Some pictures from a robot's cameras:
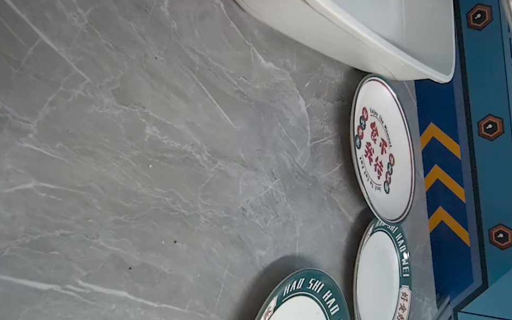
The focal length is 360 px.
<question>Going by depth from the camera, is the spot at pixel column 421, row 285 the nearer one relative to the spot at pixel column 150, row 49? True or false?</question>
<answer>false</answer>
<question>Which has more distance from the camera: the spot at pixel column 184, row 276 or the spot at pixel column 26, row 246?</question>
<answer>spot at pixel column 184, row 276</answer>
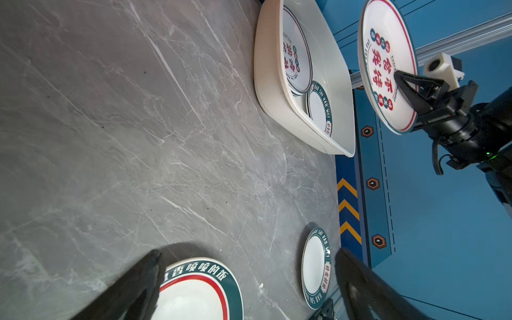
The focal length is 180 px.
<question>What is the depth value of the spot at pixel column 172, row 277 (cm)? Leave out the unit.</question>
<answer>21.2</answer>
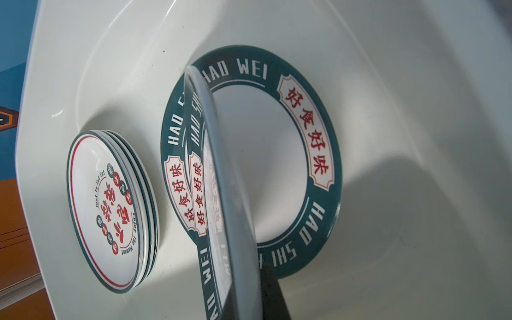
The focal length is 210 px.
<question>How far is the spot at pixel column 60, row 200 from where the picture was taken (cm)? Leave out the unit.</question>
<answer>33.3</answer>
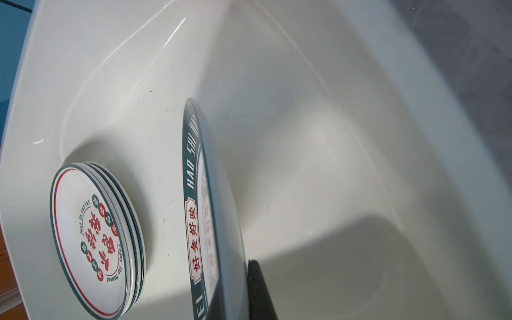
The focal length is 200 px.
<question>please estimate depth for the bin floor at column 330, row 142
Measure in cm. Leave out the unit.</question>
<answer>13.7</answer>
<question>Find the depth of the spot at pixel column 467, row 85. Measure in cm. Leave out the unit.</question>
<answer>11.5</answer>
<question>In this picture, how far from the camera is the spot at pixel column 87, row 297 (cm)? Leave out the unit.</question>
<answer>26.7</answer>
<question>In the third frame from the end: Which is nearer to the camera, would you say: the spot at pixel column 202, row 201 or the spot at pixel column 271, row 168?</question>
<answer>spot at pixel column 202, row 201</answer>
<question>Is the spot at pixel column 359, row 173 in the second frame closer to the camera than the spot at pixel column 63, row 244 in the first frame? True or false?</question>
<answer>false</answer>
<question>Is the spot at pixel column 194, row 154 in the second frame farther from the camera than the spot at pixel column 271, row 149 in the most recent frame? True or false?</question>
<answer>true</answer>
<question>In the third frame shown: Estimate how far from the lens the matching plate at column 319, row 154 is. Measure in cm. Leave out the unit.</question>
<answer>14.2</answer>
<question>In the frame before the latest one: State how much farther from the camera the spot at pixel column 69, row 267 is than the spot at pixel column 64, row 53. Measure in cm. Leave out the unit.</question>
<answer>11.5</answer>
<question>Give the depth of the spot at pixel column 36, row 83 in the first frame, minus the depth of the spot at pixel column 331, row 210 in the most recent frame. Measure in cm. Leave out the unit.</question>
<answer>6.9</answer>
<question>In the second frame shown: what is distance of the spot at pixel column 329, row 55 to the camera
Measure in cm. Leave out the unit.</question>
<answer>59.5</answer>
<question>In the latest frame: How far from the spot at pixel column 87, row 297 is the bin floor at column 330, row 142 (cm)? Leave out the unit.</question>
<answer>38.0</answer>
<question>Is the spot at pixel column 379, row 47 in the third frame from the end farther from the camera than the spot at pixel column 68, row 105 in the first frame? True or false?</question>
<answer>true</answer>
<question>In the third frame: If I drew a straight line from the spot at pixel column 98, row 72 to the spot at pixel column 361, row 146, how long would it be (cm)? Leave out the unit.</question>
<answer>27.5</answer>
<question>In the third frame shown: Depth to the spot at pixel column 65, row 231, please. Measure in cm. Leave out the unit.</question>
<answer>32.8</answer>
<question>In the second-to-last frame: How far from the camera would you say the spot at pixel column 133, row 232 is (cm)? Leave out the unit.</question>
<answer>27.0</answer>
